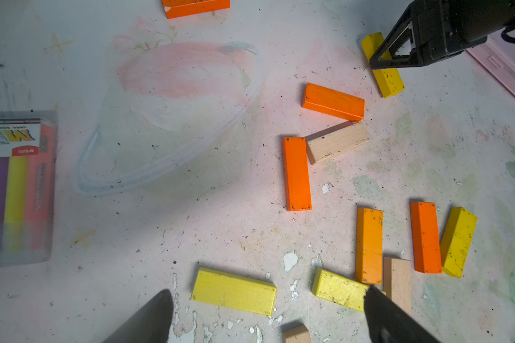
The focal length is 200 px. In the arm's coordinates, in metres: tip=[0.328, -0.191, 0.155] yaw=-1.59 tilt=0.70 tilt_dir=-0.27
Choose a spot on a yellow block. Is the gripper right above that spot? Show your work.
Yellow block: pixel (234, 291)
Where the gripper would land: (245, 249)
Error right in the picture ≈ -0.012 m
Error up in the picture ≈ -0.039 m
Picture right, in the arm's axes = (cos(yaw), sin(yaw)) = (cos(-1.59), sin(-1.59)) = (-0.019, -1.000)
Picture up, in the arm's axes = (-sin(yaw), cos(yaw)) = (1.000, -0.019)
Move = error right × picture right + error up × picture up = -0.012 × (-0.019, -1.000) + (-0.039) × (1.000, -0.019) = (-0.039, 0.013) m
Target = tip + move = (0.328, -0.191) + (-0.039, 0.013) = (0.289, -0.178) m
Distance to move = √((-0.039)² + 0.013²) = 0.041 m
Lined up (within 0.02 m)? 0.041 ≥ 0.02, so no
